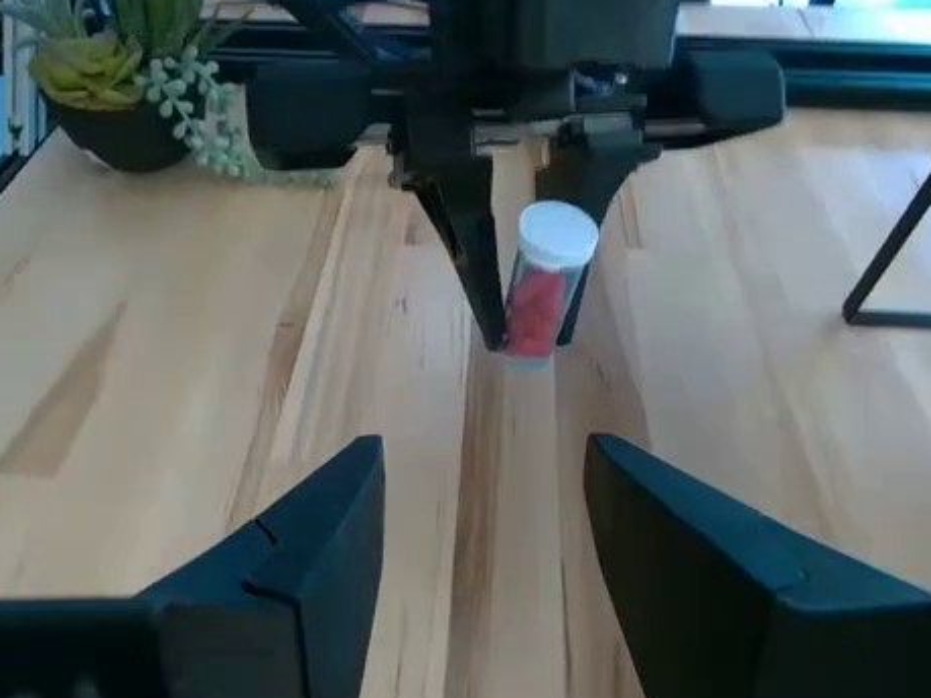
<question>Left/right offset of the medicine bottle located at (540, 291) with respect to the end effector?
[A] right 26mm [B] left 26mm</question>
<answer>[A]</answer>
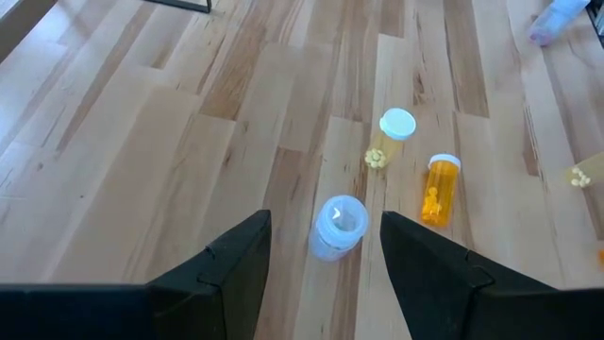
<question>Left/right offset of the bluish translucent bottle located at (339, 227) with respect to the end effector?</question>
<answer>right 13mm</answer>
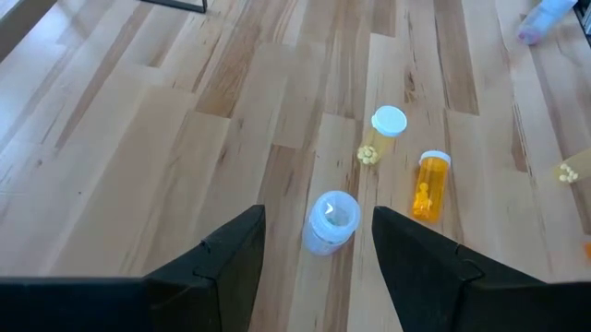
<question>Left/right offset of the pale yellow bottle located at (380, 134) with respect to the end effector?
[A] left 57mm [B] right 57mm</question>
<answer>[B]</answer>
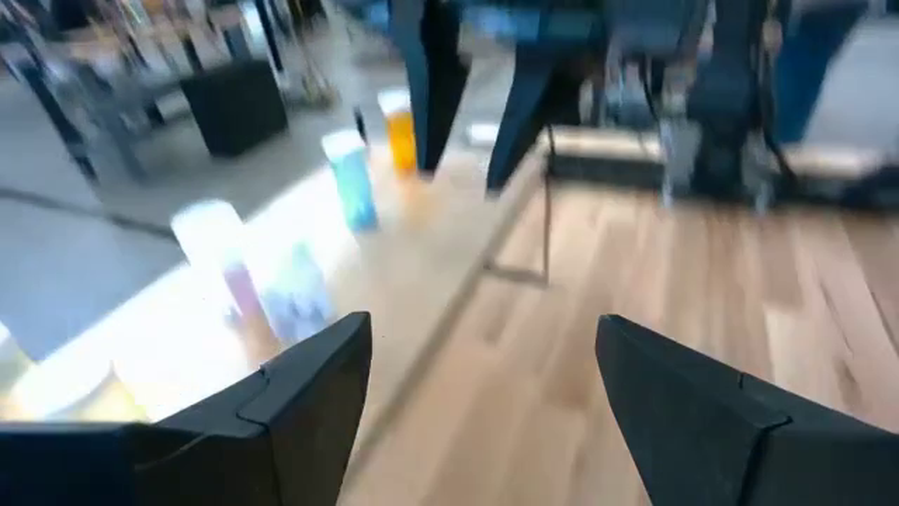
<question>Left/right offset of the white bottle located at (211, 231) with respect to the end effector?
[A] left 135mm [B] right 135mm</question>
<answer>[A]</answer>
